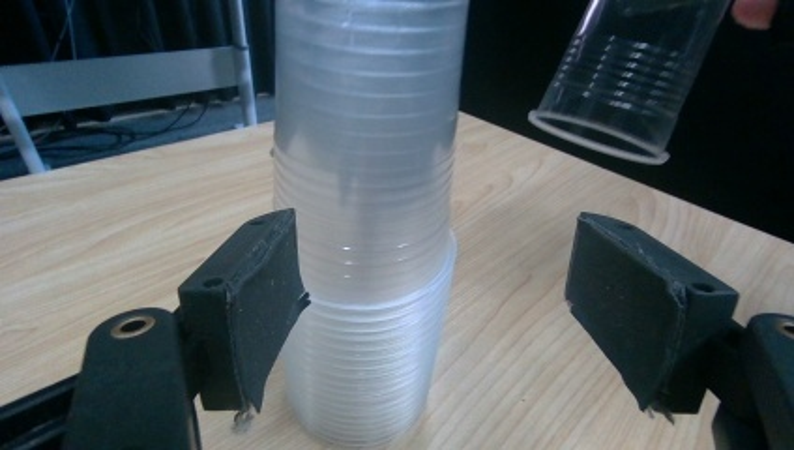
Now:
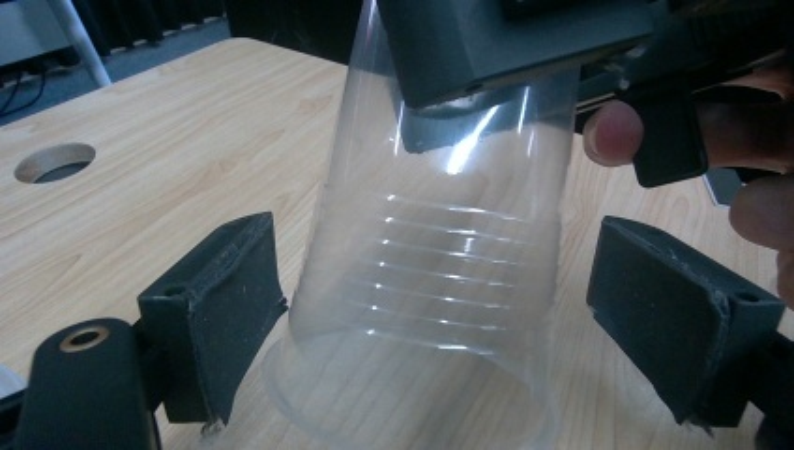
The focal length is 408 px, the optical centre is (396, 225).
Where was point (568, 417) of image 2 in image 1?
hidden
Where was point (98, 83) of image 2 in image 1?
[247, 119]
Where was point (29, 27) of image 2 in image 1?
[214, 68]
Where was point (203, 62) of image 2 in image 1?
hidden
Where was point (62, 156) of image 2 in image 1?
hidden
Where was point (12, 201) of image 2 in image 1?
[272, 170]
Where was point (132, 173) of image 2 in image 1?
hidden
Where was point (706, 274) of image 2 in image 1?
on the gripper
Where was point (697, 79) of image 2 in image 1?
out of view
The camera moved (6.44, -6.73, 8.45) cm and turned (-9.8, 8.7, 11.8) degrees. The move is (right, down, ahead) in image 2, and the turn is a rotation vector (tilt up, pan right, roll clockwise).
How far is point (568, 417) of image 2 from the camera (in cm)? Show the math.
Same point in image 1: hidden, so can't triangulate
Estimated depth: about 17.0 cm
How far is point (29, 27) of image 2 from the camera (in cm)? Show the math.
Same point in image 1: (214, 68)
Lens distortion: small
Corrected for the turn = (214, 68) rotated by (9.8, -8.7, -11.8) degrees = (72, 18)
Shift in x = 72 - 29 = 43 px
Pixels from centre = 72 - 396 = -324 px
Depth = (focal length * move right - pixels from centre * move ahead) / shift = (408 * 6.44 - (-324) * 8.45) / 43 = (2627.52 - (-2737.8)) / 43 = 5365.32 / 43 = 124.8 cm
